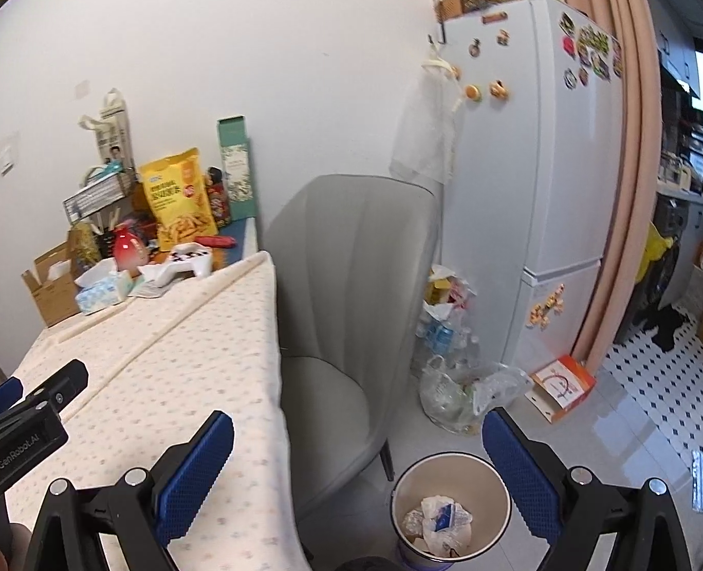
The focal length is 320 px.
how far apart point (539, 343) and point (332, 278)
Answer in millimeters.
833 millimeters
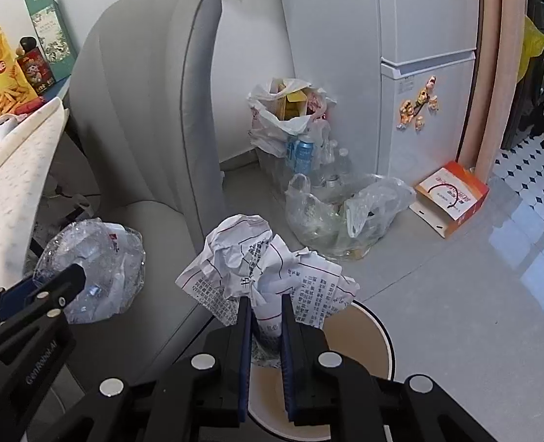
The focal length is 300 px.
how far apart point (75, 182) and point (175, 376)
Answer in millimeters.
1225 millimeters
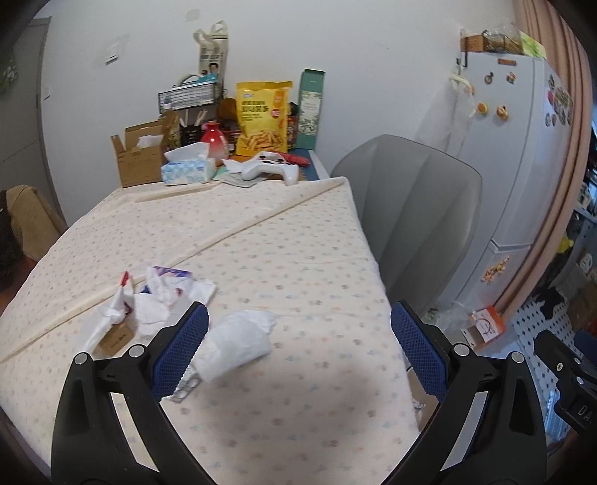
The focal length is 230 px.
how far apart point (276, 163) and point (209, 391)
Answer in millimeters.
533 millimeters
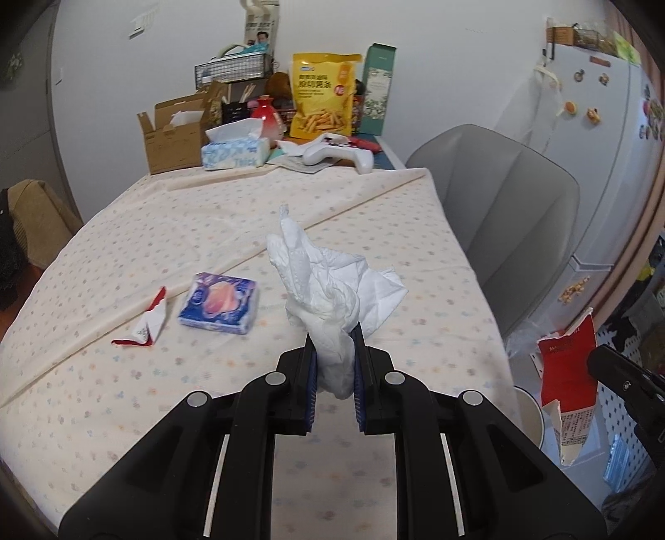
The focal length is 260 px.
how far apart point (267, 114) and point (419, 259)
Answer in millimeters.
538 millimeters
